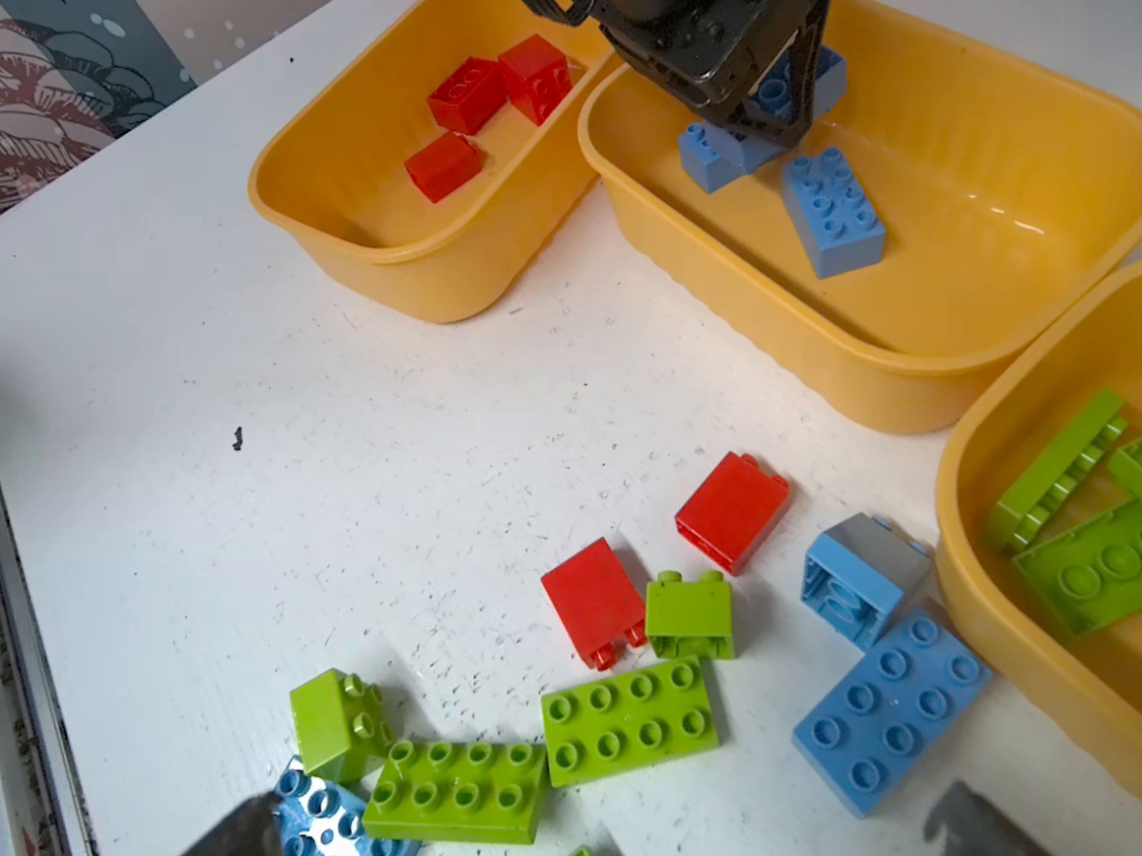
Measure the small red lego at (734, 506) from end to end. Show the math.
Real size ≈ 4.2 cm
Opposite edges: (701, 552), (762, 470)
Size in pixels = √((762 − 701)² + (552 − 470)²) = 102 px
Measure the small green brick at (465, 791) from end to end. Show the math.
Real size ≈ 6.3 cm
Opposite edges: (376, 788), (542, 795)
Size in pixels = √((542 − 376)² + (795 − 788)²) = 166 px
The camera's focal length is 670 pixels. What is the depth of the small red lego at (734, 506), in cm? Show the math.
Distance from the camera = focal length × real size ÷ size in pixels = 670 × 4.2 ÷ 102 = 27.6 cm
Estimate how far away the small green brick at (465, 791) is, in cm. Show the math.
Distance from the camera = focal length × real size ÷ size in pixels = 670 × 6.3 ÷ 166 = 25.4 cm
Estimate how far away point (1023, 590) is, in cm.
24.5
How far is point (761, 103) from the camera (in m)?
0.308
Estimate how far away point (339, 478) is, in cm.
34.4
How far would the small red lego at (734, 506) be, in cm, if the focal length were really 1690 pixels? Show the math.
Distance from the camera = focal length × real size ÷ size in pixels = 1690 × 4.2 ÷ 102 = 69.6 cm
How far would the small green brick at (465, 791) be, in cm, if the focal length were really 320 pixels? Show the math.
Distance from the camera = focal length × real size ÷ size in pixels = 320 × 6.3 ÷ 166 = 12.1 cm
